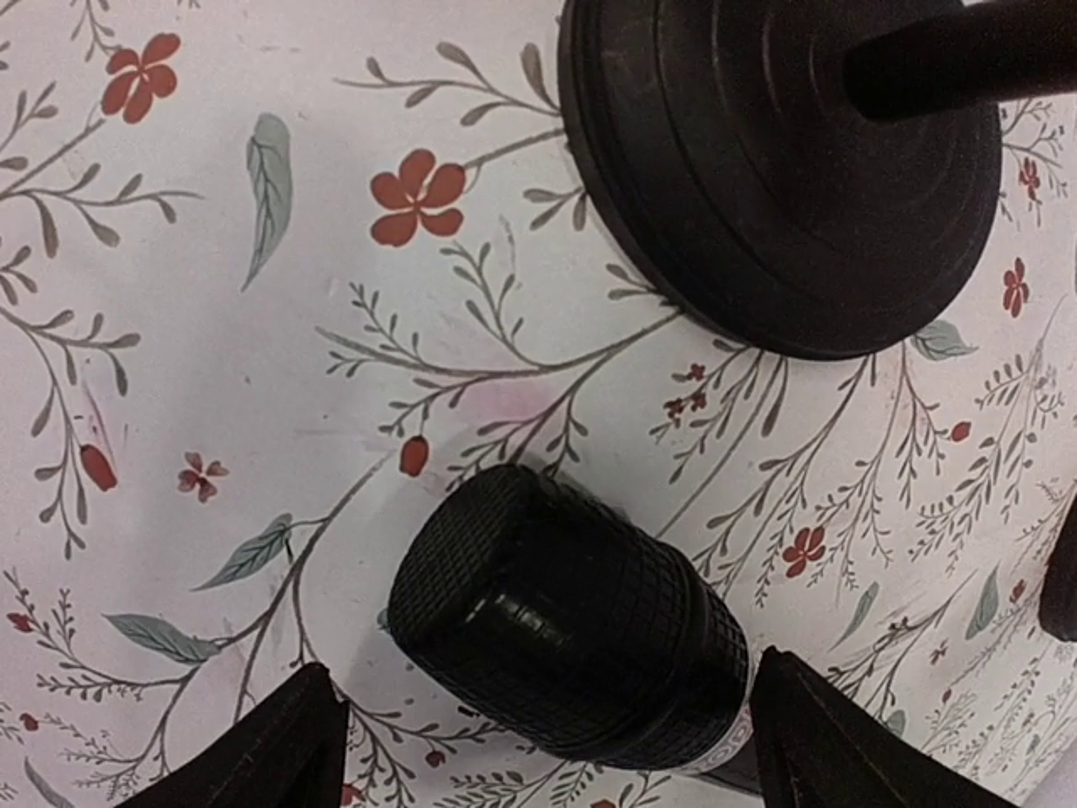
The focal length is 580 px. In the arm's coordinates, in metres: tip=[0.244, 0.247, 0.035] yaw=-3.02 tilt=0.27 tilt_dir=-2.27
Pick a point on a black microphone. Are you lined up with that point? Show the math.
Black microphone: pixel (564, 615)
Where the gripper would land: (548, 694)
Offset right in the image ≈ 0.001 m
Offset up in the image ≈ 0.025 m
Image right, in the arm's axes = (cos(yaw), sin(yaw)) = (cos(-3.02), sin(-3.02)) = (-0.993, -0.121)
Image up, in the arm's axes = (-sin(yaw), cos(yaw)) = (0.121, -0.993)
Move = offset right × image right + offset up × image up = 0.001 × (-0.993, -0.121) + 0.025 × (0.121, -0.993) = (0.002, -0.025) m
Target = tip + move = (0.244, 0.247) + (0.002, -0.025) = (0.246, 0.222) m
Length of the move = √(0.002² + (-0.025)²) = 0.025 m
Lined up (within 0.02 m)? 0.025 ≥ 0.02, so no
